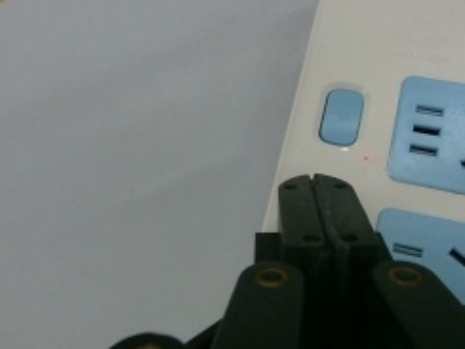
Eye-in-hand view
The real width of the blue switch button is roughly 1 centimeter.
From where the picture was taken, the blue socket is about 12 centimeters away.
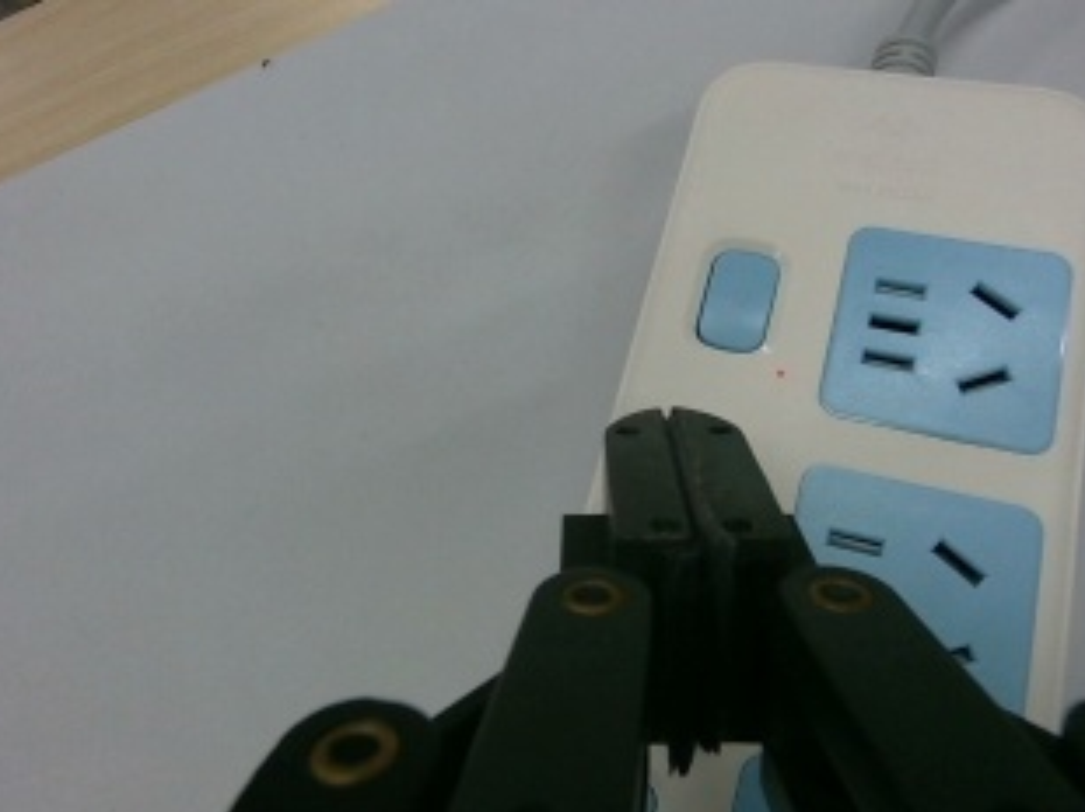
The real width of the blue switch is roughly 1 centimeter.
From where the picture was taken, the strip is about 12 centimeters away.
